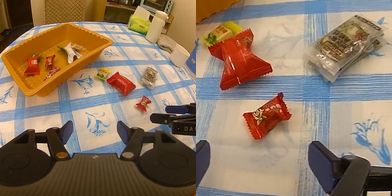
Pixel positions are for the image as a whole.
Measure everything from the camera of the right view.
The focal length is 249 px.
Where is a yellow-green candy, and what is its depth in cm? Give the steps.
Pixel: (221, 32)
Endpoints: (202, 41), (238, 24)
Apparent size = sqrt((238 - 202)^2 + (41 - 24)^2) = 40 px
Actual size ≈ 4.9 cm
Distance from the camera = focal length * actual size / apparent size = 249 * 4.9 / 40 = 30.5 cm
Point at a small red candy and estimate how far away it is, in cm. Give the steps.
Pixel: (266, 116)
Endpoints: (248, 128), (286, 106)
Apparent size = sqrt((286 - 248)^2 + (128 - 106)^2) = 44 px
Actual size ≈ 3.7 cm
Distance from the camera = focal length * actual size / apparent size = 249 * 3.7 / 44 = 20.9 cm
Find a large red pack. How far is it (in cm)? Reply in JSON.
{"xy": [240, 60], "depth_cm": 23.3}
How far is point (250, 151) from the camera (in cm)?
20.8
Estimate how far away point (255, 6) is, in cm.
32.4
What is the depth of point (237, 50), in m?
0.237
